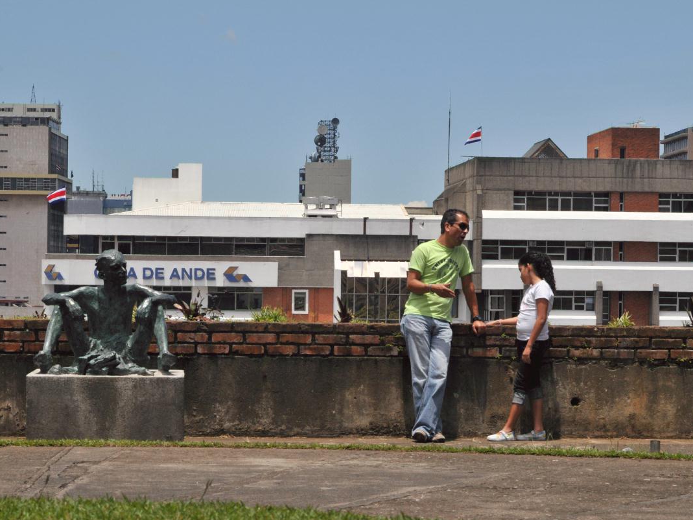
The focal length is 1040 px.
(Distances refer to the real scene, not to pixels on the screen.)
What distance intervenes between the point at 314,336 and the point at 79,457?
8.43ft

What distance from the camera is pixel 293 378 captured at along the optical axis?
8874 mm

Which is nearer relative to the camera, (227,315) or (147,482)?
(147,482)

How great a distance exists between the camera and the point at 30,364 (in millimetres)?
8756

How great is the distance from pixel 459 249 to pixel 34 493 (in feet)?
13.7

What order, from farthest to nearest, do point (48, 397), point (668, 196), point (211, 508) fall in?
1. point (668, 196)
2. point (48, 397)
3. point (211, 508)

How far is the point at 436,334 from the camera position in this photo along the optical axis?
8435mm

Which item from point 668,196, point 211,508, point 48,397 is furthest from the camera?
point 668,196

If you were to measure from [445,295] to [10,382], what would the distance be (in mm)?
3753

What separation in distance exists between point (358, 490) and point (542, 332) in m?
3.08

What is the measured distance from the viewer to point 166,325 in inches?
329

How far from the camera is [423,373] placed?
8.37m

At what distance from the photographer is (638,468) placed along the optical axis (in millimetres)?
6837

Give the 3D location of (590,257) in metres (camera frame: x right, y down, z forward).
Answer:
(15.98, -0.15, 68.30)

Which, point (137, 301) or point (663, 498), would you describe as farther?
point (137, 301)

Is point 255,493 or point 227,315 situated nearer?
point 255,493

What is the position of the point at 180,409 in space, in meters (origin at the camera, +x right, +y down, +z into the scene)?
(-1.27, 1.15, 7.93)

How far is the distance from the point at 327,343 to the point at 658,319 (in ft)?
202

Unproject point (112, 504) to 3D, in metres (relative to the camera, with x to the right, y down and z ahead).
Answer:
(-1.19, 1.24, 5.24)

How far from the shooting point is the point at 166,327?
8334mm

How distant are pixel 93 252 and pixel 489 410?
6987 centimetres

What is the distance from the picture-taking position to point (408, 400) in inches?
352

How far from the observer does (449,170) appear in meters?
75.4
